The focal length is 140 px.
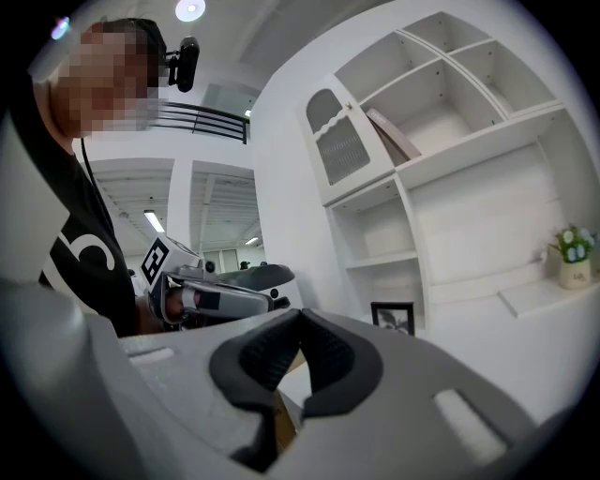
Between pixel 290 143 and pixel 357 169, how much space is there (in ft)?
3.27

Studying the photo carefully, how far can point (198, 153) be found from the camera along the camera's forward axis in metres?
1.33

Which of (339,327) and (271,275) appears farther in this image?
(271,275)

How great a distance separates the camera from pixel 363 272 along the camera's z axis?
0.61 meters

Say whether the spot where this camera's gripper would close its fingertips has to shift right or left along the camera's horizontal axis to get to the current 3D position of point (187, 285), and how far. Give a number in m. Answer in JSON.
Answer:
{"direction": "left", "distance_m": 0.116}

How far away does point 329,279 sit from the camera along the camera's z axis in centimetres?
92.0

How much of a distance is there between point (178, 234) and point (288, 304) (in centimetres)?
116.8

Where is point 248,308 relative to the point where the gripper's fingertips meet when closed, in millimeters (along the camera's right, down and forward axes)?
(-42, 13, 17)

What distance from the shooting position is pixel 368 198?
1.706 feet

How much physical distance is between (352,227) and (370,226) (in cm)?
11.8

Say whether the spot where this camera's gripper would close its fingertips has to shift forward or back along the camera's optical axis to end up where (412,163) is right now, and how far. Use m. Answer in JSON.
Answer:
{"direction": "forward", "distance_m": 0.217}

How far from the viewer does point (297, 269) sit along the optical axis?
1172mm

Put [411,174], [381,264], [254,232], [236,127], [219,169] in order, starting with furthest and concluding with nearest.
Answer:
[254,232] > [236,127] > [219,169] > [381,264] > [411,174]

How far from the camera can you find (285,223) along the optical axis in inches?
49.90

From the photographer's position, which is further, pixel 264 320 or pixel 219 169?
pixel 219 169

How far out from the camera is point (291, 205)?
3.914ft

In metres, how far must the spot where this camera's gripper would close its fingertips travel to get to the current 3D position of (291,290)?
0.79

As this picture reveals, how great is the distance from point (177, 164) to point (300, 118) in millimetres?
1457

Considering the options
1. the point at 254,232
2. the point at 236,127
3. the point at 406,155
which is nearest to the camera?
the point at 406,155

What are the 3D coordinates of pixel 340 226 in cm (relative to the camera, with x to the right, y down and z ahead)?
(17.0, -5.7, 57.9)

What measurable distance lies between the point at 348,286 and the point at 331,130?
655mm

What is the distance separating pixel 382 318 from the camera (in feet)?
1.06

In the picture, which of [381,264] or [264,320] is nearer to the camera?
[264,320]

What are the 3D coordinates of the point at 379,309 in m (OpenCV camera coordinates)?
(0.213, 0.188, 0.330)

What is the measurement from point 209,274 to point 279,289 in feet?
2.10

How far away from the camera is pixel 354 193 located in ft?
1.58

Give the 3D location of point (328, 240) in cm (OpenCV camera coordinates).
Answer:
(18.5, 0.3, 91.3)
